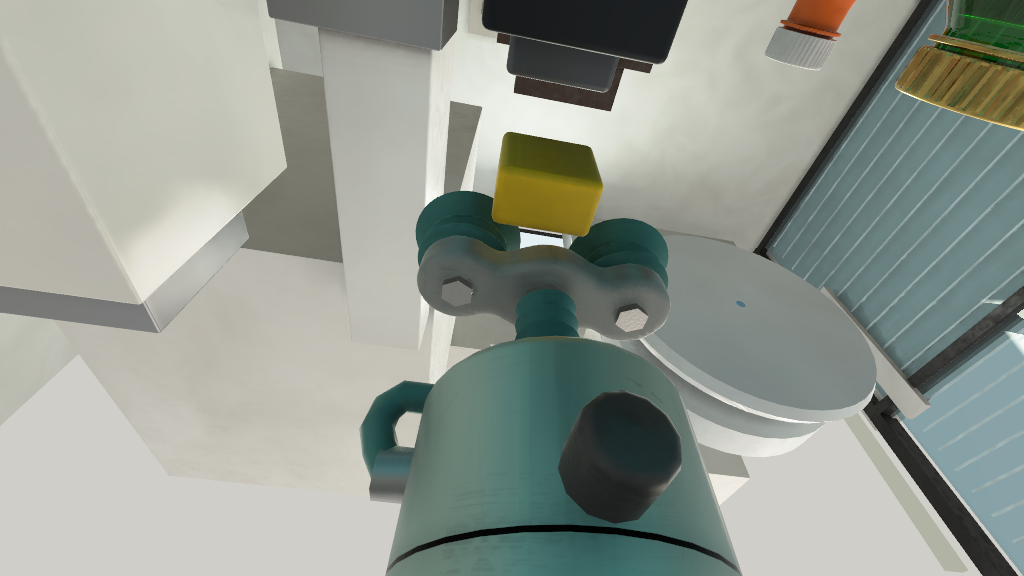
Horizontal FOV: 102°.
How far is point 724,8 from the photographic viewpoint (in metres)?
2.817

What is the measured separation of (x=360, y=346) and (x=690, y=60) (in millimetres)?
3236

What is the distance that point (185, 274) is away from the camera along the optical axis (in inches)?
11.77

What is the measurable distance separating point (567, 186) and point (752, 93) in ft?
12.552

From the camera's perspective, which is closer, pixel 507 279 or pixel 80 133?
pixel 507 279

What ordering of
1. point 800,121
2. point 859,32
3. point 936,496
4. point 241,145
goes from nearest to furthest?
point 241,145 < point 936,496 < point 859,32 < point 800,121

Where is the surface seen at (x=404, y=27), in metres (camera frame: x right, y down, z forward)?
(-0.100, -0.243, 0.389)

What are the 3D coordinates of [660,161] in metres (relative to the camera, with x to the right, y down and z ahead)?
(1.248, -1.063, 3.507)

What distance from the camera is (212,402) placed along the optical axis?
3.144 feet

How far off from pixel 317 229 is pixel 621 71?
1.695 metres

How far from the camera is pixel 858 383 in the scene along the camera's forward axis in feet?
2.589

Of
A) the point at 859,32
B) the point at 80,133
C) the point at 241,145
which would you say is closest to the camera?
the point at 80,133

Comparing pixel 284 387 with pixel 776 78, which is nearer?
pixel 284 387

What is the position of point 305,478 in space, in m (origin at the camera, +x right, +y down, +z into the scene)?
(-0.586, 0.541, 1.185)

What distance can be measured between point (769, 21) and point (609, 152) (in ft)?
4.364

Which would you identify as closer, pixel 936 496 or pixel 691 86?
pixel 936 496

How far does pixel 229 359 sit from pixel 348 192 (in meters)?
0.580

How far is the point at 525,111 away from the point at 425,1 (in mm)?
3121

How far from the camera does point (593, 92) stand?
197.5cm

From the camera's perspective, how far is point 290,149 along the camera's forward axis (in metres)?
0.962

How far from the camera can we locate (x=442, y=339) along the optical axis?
113.4 centimetres

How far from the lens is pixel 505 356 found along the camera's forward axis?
0.221ft

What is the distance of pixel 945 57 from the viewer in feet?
0.466
